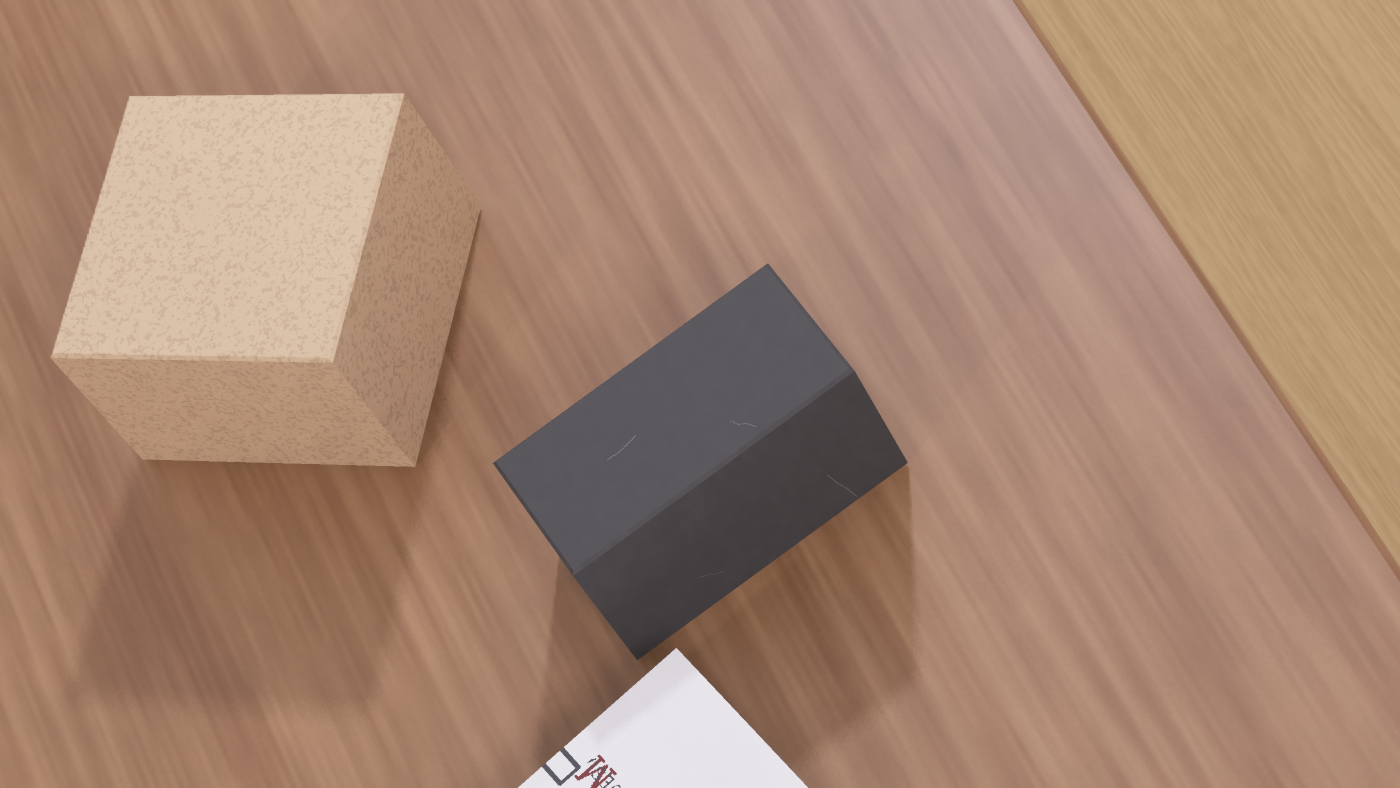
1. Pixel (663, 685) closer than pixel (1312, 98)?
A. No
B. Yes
B.
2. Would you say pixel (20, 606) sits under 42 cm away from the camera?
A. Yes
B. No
B.
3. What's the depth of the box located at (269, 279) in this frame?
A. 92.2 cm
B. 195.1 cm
A.
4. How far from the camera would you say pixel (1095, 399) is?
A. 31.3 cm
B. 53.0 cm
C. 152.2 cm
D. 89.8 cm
D.
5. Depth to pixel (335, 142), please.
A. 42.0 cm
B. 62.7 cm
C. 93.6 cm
C.
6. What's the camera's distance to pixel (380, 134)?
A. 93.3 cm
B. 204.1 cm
A.
